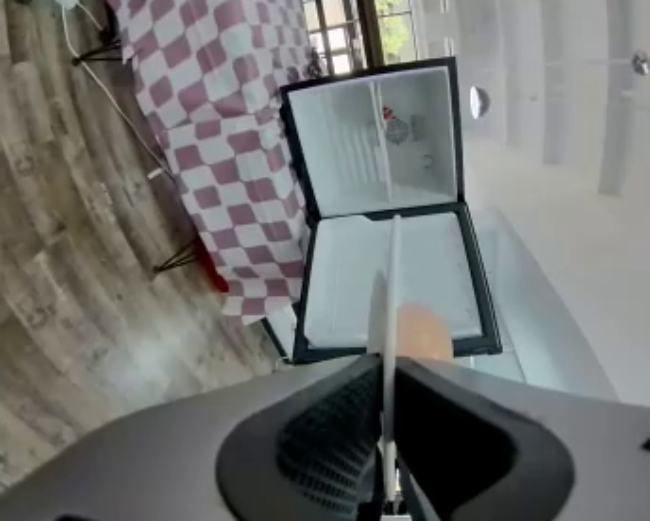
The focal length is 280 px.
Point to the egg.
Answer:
(426,331)

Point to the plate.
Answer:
[388, 299]

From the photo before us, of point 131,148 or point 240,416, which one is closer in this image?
point 240,416

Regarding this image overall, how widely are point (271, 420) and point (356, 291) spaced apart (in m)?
0.61

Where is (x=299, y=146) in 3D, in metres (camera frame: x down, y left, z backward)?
(-0.312, 0.078, -0.753)

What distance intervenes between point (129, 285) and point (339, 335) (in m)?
0.91

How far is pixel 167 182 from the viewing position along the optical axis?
4.127 feet

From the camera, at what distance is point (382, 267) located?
0.69 m

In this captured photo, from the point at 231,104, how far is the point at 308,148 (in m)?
0.25

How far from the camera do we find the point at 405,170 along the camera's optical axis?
922 millimetres

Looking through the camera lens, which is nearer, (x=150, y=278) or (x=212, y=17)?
(x=212, y=17)

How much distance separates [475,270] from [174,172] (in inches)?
33.33

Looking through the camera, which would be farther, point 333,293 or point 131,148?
point 131,148

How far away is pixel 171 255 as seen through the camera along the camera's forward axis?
50.31 inches

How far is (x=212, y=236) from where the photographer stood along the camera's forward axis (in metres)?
0.89

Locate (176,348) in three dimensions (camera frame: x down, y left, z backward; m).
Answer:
(0.402, 0.675, -1.265)

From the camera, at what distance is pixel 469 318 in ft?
1.82

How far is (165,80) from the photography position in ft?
2.08

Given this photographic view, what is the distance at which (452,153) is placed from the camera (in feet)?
2.18
